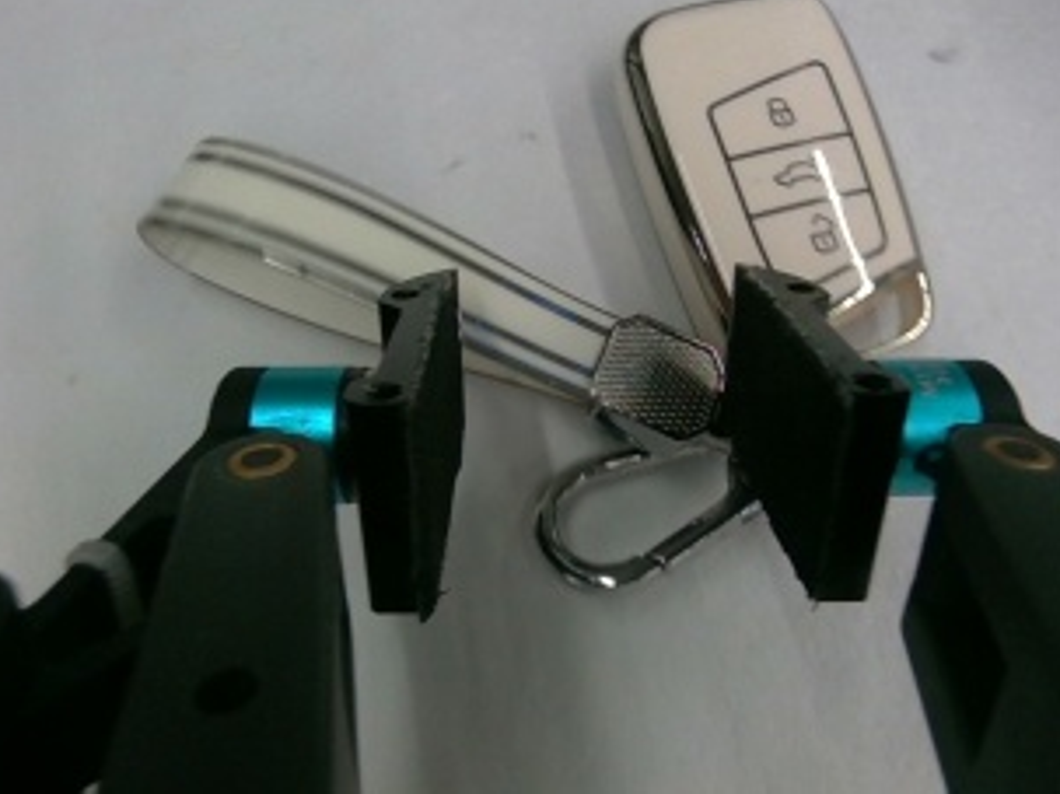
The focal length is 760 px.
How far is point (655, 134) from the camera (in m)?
0.12
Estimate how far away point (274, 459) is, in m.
0.07
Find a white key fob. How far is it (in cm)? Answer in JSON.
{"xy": [750, 117], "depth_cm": 12.0}
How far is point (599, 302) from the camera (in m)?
0.13
